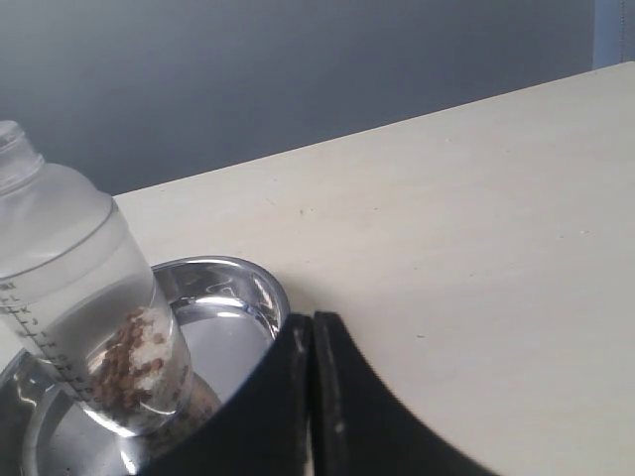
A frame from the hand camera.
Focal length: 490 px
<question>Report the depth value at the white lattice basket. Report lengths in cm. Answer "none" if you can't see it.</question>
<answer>none</answer>
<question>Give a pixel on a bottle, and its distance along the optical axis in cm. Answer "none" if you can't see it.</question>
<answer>[90, 288], 24 centimeters</answer>
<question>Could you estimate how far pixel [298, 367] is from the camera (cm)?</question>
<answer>9 centimeters.</answer>
